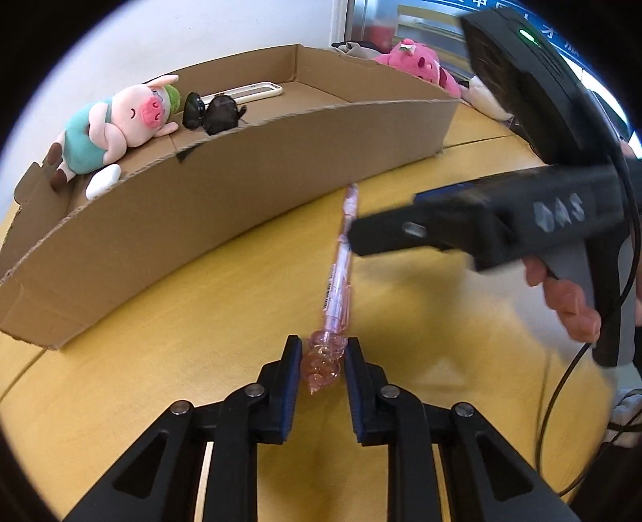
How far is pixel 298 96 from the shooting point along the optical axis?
313mm

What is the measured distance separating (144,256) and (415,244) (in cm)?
13.9

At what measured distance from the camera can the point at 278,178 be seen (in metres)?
0.14

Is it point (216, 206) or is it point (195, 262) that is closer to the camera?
point (216, 206)

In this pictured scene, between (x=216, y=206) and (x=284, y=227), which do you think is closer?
(x=216, y=206)

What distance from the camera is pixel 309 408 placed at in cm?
11.0

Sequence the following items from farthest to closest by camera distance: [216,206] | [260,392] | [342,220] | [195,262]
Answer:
1. [342,220]
2. [195,262]
3. [216,206]
4. [260,392]

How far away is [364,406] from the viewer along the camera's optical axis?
0.07 meters

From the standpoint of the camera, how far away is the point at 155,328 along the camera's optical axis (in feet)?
0.41

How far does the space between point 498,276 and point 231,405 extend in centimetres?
19.6

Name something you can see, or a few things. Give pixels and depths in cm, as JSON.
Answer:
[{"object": "pink pen", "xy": [341, 257], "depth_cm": 15.4}]

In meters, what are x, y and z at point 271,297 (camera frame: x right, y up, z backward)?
(-0.029, -0.011, -0.141)

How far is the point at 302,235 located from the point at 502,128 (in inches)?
23.77

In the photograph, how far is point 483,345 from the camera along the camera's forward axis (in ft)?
0.42

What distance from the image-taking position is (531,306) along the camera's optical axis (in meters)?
0.14

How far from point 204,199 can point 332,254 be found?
0.281 feet

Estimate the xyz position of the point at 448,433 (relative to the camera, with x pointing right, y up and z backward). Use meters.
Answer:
(0.040, -0.049, -0.058)

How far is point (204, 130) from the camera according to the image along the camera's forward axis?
0.23 metres
